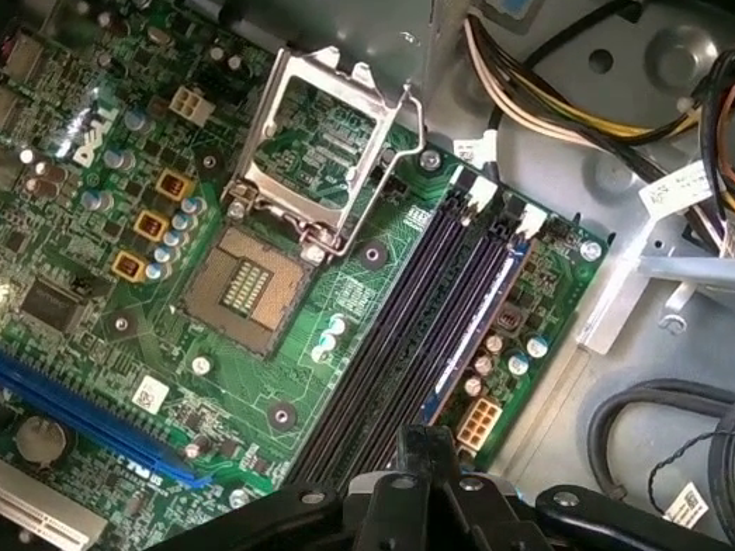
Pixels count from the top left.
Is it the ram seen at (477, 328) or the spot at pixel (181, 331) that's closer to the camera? That would be the ram seen at (477, 328).
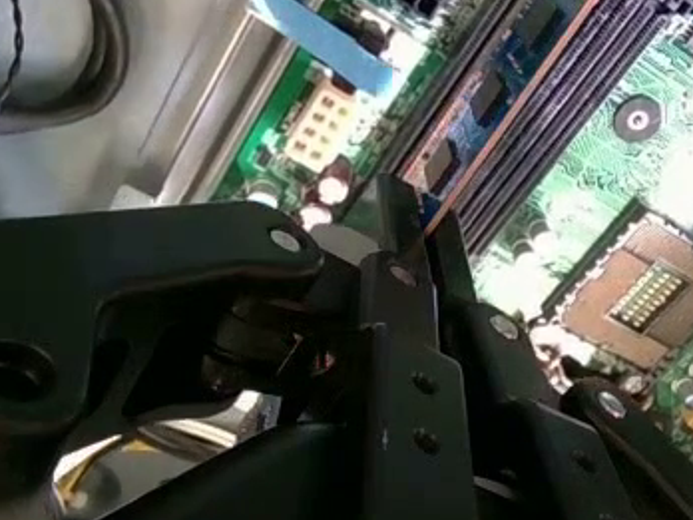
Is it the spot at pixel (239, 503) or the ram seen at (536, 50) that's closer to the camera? That would be the spot at pixel (239, 503).
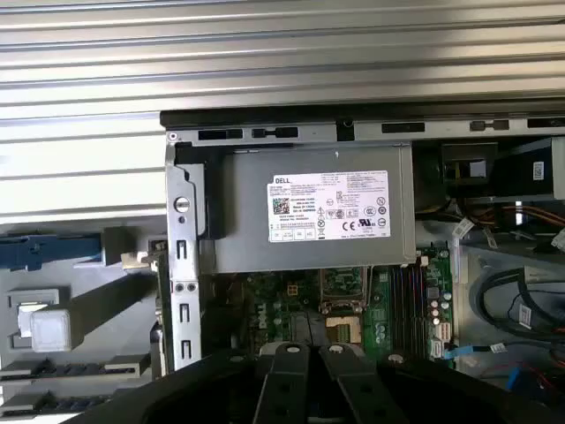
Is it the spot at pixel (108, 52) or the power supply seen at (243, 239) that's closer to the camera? That would be the power supply seen at (243, 239).
